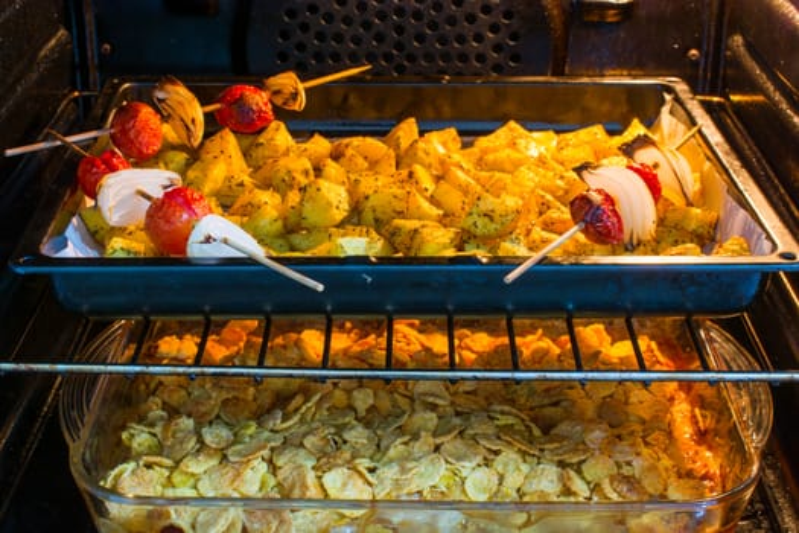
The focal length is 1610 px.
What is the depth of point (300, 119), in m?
0.973
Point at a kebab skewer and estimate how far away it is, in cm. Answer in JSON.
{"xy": [192, 114], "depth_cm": 90.4}
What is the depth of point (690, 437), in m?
0.834
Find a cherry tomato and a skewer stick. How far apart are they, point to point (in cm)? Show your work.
Cherry tomato: pixel (174, 218), depth ≈ 80.9 cm
Skewer stick: pixel (256, 256), depth ≈ 75.2 cm
Offset in the image plane ≈ 5.0 cm
Depth offset = 80.9 − 75.2 = 5.7 cm
Straight-line distance = √(offset in the image plane² + depth offset²) = √(5.0² + 5.7²) = 7.6 cm
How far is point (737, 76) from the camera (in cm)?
95.3
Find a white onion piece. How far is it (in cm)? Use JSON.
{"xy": [128, 195], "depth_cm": 84.8}
